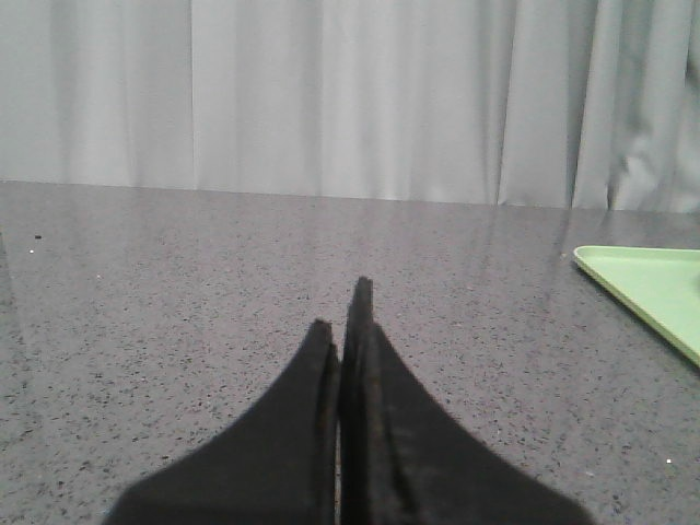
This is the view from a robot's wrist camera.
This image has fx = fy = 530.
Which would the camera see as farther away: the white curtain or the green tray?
The white curtain
